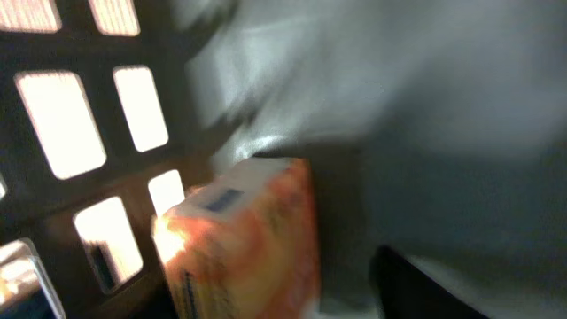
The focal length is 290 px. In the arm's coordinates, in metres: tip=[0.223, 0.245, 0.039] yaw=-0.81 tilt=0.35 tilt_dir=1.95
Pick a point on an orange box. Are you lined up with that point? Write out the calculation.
Orange box: at (249, 239)
Spot straight below the gripper: (282, 261)
Offset right in the picture ≈ -0.001 m
Offset up in the picture ≈ 0.023 m
Picture right, in the arm's axes = (cos(yaw), sin(yaw)) = (cos(-0.81), sin(-0.81)) = (0.689, -0.724)
Picture up, in the arm's axes = (-sin(yaw), cos(yaw)) = (0.724, 0.689)
Move = offset right * picture right + offset up * picture up = -0.001 * (0.689, -0.724) + 0.023 * (0.724, 0.689) = (0.016, 0.017) m
Target = tip + move = (0.223, 0.245) + (0.016, 0.017) = (0.239, 0.262) m
Distance to move = sqrt(0.016^2 + 0.017^2) = 0.023 m
Lined up (within 0.02 m)? 0.023 >= 0.02, so no
